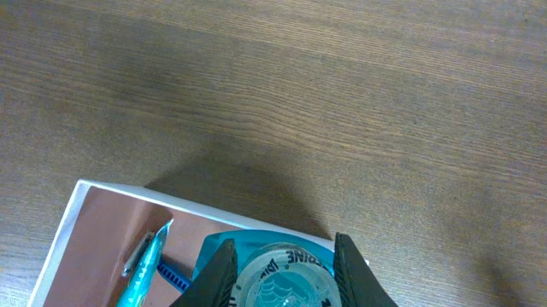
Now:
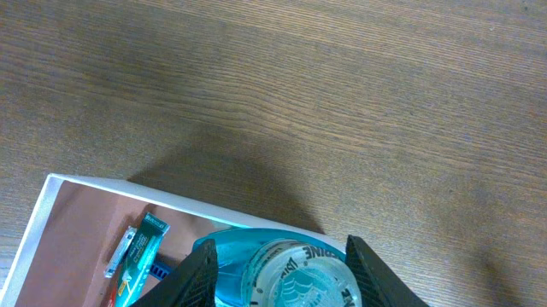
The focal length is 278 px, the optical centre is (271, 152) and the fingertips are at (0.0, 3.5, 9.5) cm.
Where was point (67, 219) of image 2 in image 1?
[93, 222]
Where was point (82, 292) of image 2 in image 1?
[102, 292]
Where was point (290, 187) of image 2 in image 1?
[298, 193]
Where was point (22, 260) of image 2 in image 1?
[53, 259]
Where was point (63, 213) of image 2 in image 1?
[89, 217]
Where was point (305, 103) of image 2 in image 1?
[312, 114]
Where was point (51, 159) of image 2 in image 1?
[74, 167]
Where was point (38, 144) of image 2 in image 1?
[63, 153]
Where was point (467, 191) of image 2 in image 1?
[471, 198]
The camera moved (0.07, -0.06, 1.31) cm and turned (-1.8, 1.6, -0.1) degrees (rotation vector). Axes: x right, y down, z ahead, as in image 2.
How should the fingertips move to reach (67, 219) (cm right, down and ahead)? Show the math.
Same point in image 1: (93, 222)
Lens distortion: small
Corrected for the turn = (93, 222) rotated by (1.8, -1.6, 0.1) degrees = (83, 214)
Shift in x = 83 - 67 = 16 px
Pixels from centre = 83 - 271 = -188 px
Depth = (focal length * move right - pixels from centre * move ahead) / shift = (278 * 0.07 - (-188) * 1.31) / 16 = (19.46 - (-246.28)) / 16 = 265.74 / 16 = 16.6 cm
Right of the camera: about -12.3 cm
Down from the camera: about 4.1 cm
From the fingertips = (right, down, depth) - fingertips = (-12.3, 4.1, 16.6) - (0.0, 3.5, 9.5) = (-12.3, 0.6, 7.1) cm
Between the fingers? no
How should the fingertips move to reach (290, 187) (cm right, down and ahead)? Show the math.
Same point in image 1: (298, 193)
Lens distortion: small
Corrected for the turn = (298, 193) rotated by (1.8, -1.6, 0.1) degrees = (290, 184)
Shift in y = 184 - 187 = -3 px, too small to triangulate
Depth by eye: about 25.8 cm
Right of the camera = (x - centre x) * depth / focal length = (290 - 271) * 25.8 / 278 = 1.8 cm
Down from the camera = (y - centre y) * depth / focal length = (187 - 152) * 25.8 / 278 = 3.2 cm
From the fingertips = (right, down, depth) - fingertips = (1.8, 3.2, 25.8) - (0.0, 3.5, 9.5) = (1.8, -0.3, 16.3) cm
Between the fingers? no
